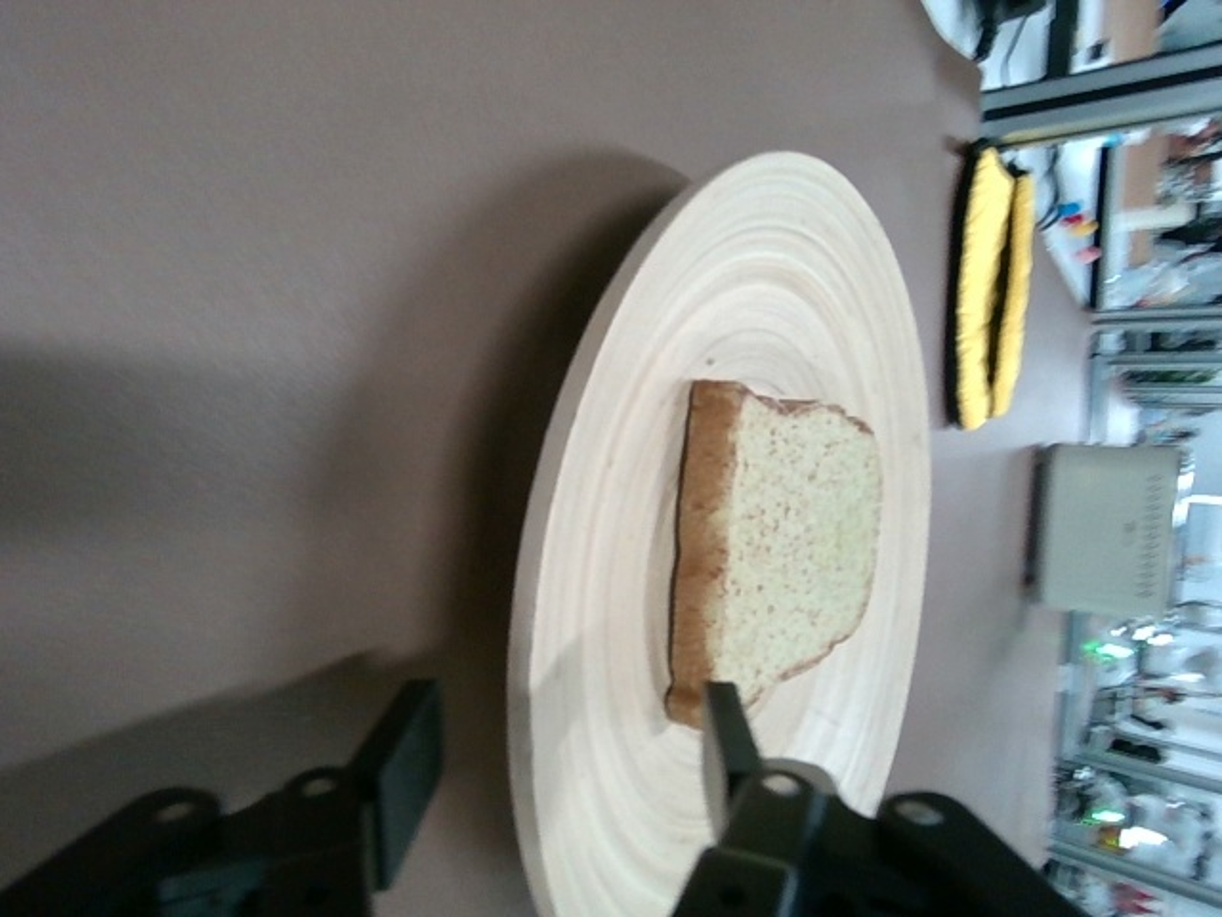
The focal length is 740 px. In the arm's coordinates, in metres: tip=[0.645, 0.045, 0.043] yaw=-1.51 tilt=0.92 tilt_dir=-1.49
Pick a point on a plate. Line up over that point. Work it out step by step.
Plate: pixel (764, 287)
Spot straight below the gripper: (542, 737)
Error right in the picture ≈ 0.130 m
Error up in the picture ≈ 0.117 m
Picture right, in the arm's axes = (cos(yaw), sin(yaw)) = (cos(-1.51), sin(-1.51)) = (0.061, -0.998)
Picture up, in the arm's axes = (-sin(yaw), cos(yaw)) = (0.998, 0.061)
Move = error right × picture right + error up × picture up = 0.130 × (0.061, -0.998) + 0.117 × (0.998, 0.061) = (0.125, -0.123) m
Goal = tip + move = (0.645, 0.045) + (0.125, -0.123) = (0.770, -0.078) m
Distance to move = √(0.125² + (-0.123)²) = 0.175 m
Lined up already (within 0.02 m)? 0.175 ≥ 0.02, so no
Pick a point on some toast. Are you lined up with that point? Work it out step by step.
Toast: pixel (781, 556)
Spot straight below the gripper: (542, 737)
Error right in the picture ≈ 0.138 m
Error up in the picture ≈ 0.018 m
Picture right, in the arm's axes = (cos(yaw), sin(yaw)) = (cos(-1.51), sin(-1.51)) = (0.061, -0.998)
Picture up, in the arm's axes = (-sin(yaw), cos(yaw)) = (0.998, 0.061)
Move = error right × picture right + error up × picture up = 0.138 × (0.061, -0.998) + 0.018 × (0.998, 0.061) = (0.026, -0.137) m
Goal = tip + move = (0.645, 0.045) + (0.026, -0.137) = (0.671, -0.092) m
Distance to move = √(0.026² + (-0.137)²) = 0.139 m
Lined up (within 0.02 m)? 0.139 ≥ 0.02, so no
